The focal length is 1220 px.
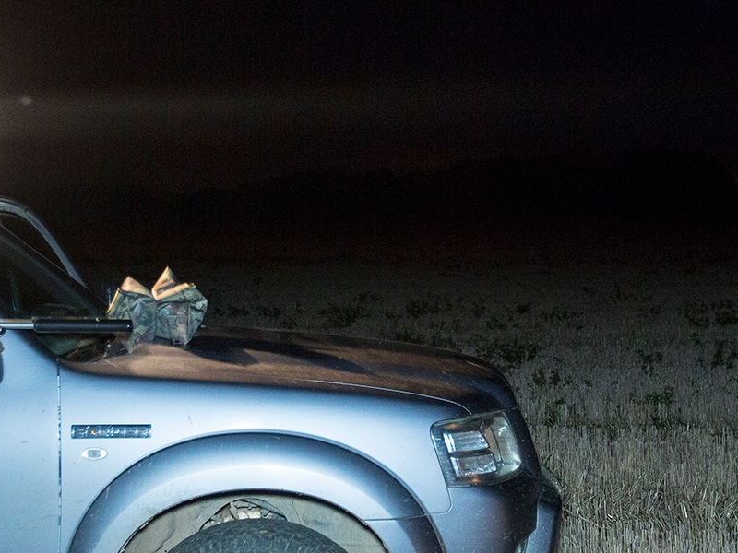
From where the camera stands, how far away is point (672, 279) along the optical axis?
2476cm

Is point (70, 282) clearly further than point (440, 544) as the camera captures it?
Yes

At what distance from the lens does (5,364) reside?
3332 mm

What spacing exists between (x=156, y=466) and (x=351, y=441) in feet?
1.73

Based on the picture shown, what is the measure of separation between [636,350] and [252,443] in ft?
33.0

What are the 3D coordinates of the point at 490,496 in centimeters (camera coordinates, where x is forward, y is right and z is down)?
(345, 35, 62)

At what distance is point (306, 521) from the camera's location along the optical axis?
3525 millimetres

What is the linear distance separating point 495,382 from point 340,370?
0.67m

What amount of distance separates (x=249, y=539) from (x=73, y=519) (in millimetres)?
489

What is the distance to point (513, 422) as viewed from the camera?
390 centimetres

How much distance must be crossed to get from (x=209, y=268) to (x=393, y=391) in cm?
2742

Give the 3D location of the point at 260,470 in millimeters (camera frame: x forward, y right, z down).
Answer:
(3270, -289, 519)

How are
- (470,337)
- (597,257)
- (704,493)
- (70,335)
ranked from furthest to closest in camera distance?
(597,257) → (470,337) → (704,493) → (70,335)

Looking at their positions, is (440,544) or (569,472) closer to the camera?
(440,544)

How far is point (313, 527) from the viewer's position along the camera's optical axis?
3.54 meters

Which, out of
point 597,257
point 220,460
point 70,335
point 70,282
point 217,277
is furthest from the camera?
point 597,257

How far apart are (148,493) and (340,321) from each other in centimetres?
1268

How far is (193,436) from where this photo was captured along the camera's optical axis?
10.9ft

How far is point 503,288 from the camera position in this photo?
22653 mm

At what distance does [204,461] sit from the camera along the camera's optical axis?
3.28 metres

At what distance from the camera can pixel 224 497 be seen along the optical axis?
3.34 m

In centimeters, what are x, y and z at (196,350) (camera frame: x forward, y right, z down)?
(385, -54, 23)

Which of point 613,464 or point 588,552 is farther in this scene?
point 613,464
